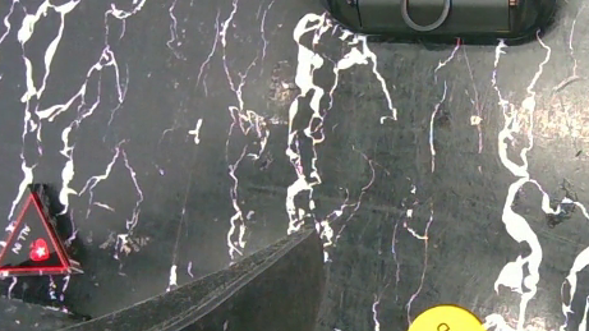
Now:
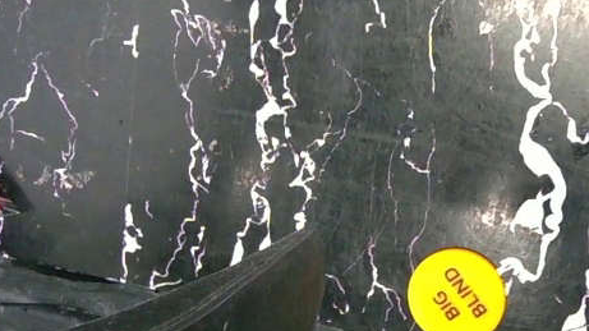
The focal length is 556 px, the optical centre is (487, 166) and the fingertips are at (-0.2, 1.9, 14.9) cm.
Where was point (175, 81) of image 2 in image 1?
[226, 162]
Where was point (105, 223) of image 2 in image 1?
[152, 281]
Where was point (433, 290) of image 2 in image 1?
out of view
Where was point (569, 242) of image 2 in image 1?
[545, 300]
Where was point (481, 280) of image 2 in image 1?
out of view
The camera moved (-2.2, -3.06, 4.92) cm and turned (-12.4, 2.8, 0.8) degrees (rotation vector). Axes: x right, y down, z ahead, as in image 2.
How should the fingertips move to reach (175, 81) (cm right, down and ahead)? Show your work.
In image 1: (226, 162)
Lens distortion: small
Corrected for the turn = (226, 162) rotated by (12.4, -2.8, -0.8) degrees = (184, 42)
Shift in y = 42 - 81 = -39 px
Pixels from centre = 42 - 166 = -124 px
Depth = (focal length · move down - pixels from centre · move ahead) / shift = (556 · (-3.06) - (-124) · 4.92) / (-39) = (-1701.36 - (-610.08)) / (-39) = -1091.28 / (-39) = 28.0 cm
Right of the camera = (x - centre x) · depth / focal length = (175 - 487) · 28.0 / 556 = -15.7 cm
Down from the camera = (y - centre y) · depth / focal length = (81 - 166) · 28.0 / 556 = -4.3 cm
Offset = (right, down, depth) - fingertips = (-15.7, -4.3, 28.0) - (-0.2, 1.9, 14.9) = (-15.5, -6.2, 13.1) cm
Would closing now pinch that exact spot? no
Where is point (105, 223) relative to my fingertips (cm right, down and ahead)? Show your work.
In image 1: (152, 281)
Lens distortion: small
Corrected for the turn = (152, 281) rotated by (12.4, -2.8, -0.8) degrees = (123, 166)
Shift in y = 166 - 223 = -57 px
Pixels from centre = 166 - 166 = 0 px
Depth = (focal length · move down - pixels from centre · move ahead) / shift = (556 · (-3.06) - 0 · 4.92) / (-57) = (-1701.36 - 0) / (-57) = -1701.36 / (-57) = 29.8 cm
Right of the camera ≈ -20.8 cm
Down from the camera ≈ 3.1 cm
Offset = (right, down, depth) - fingertips = (-20.8, 3.1, 29.8) - (-0.2, 1.9, 14.9) = (-20.6, 1.2, 14.9) cm
Would closing now pinch that exact spot? no
